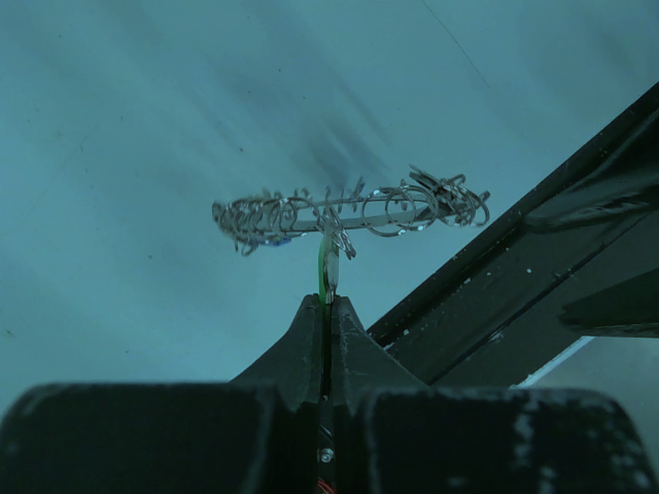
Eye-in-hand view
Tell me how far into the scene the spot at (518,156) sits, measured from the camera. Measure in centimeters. 39.8 centimeters
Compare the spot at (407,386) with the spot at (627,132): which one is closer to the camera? the spot at (407,386)
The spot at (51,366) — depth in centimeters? 45.8 centimeters
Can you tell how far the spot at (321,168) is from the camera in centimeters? 40.4 centimeters
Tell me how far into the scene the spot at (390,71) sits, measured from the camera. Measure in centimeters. 38.4 centimeters
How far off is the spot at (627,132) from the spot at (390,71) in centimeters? 22.1 centimeters
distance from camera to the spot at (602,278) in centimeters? 41.2 centimeters
